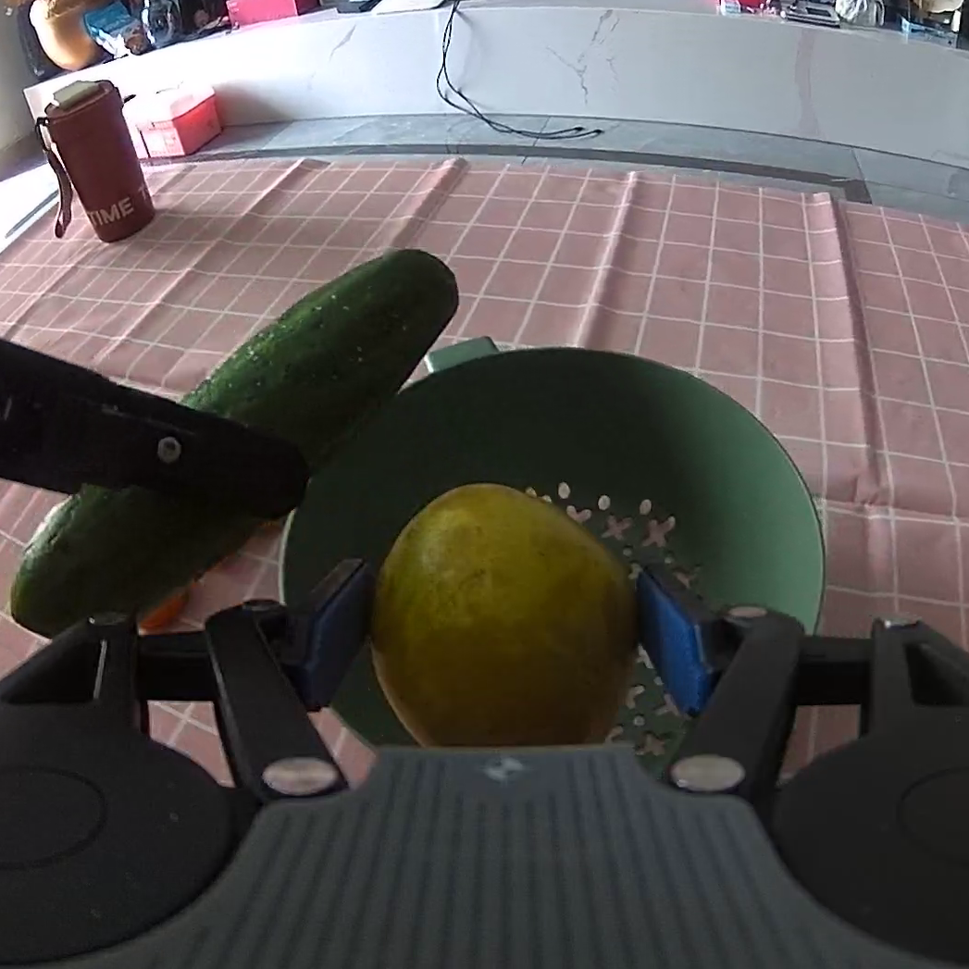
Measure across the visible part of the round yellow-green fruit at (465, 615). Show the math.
Physical size: about 5.0 cm
Opposite edges: (372, 615), (638, 615)
Size in pixels = 638 - 372 = 266 px
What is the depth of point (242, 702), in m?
0.07
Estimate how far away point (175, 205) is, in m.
0.66
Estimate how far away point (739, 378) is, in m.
0.41
